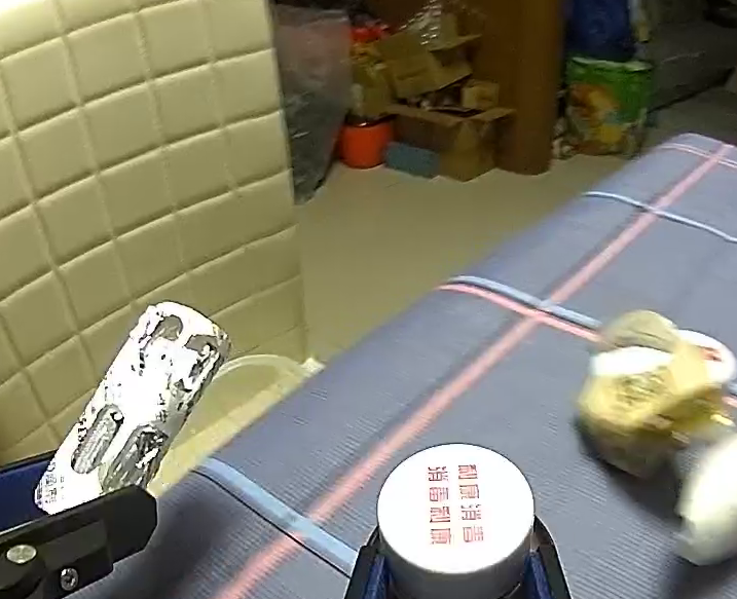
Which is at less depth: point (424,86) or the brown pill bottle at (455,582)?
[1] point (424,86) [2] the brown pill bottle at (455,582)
2

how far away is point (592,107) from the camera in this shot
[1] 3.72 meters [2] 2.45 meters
2

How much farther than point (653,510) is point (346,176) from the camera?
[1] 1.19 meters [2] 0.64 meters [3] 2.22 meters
3

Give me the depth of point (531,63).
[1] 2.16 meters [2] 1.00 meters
1

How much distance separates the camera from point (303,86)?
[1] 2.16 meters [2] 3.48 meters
1

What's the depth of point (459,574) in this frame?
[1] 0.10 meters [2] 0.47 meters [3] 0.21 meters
1

